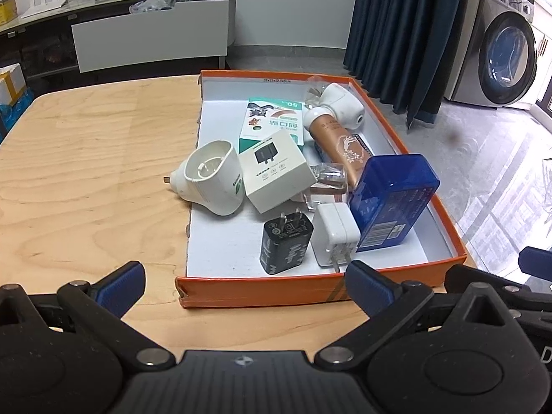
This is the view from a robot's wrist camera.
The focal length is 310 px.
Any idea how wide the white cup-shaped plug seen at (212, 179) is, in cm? 6.3 centimeters
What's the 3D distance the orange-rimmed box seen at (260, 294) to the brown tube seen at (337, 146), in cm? 17.5 centimeters
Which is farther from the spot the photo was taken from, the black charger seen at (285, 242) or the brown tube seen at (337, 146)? the brown tube
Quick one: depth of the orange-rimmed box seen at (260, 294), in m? 0.206 meters
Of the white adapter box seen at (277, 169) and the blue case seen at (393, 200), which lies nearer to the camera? the blue case
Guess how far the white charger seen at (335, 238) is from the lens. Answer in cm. 22.4 centimeters
